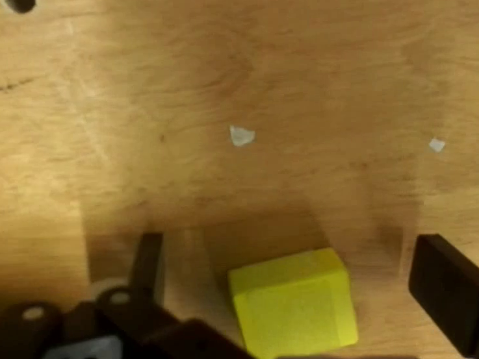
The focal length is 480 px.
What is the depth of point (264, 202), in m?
0.158
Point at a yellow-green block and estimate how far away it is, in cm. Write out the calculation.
Location: (290, 290)
Endpoints: (238, 320), (349, 293)
Apparent size = √((349 - 238)² + (320 - 293)²) = 114 px
True size ≈ 3.5 cm
Distance from the camera = focal length · true size / apparent size = 480 · 3.5 / 114 = 14.7 cm
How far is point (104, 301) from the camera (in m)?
0.112
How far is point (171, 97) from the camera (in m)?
0.146
